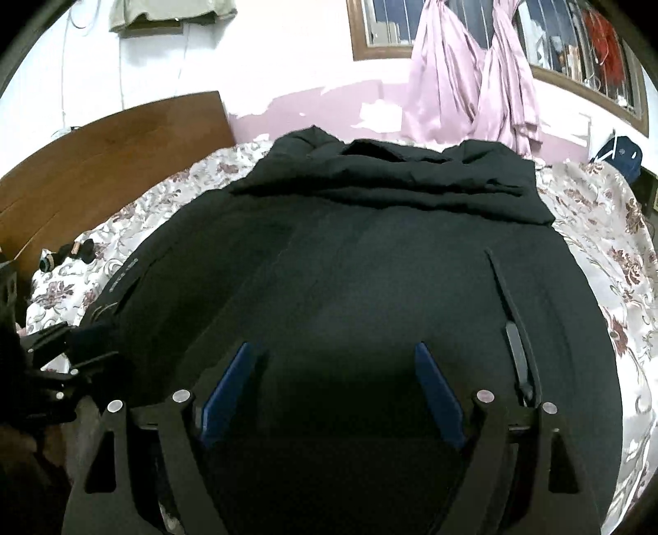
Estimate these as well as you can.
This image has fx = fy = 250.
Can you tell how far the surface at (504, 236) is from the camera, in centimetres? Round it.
21 centimetres

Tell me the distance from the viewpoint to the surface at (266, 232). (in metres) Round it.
0.26 metres

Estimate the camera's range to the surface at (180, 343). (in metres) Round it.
0.16 metres

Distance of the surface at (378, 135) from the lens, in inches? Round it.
44 inches

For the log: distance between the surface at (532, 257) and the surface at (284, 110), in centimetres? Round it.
147 centimetres

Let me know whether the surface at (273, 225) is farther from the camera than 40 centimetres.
nope

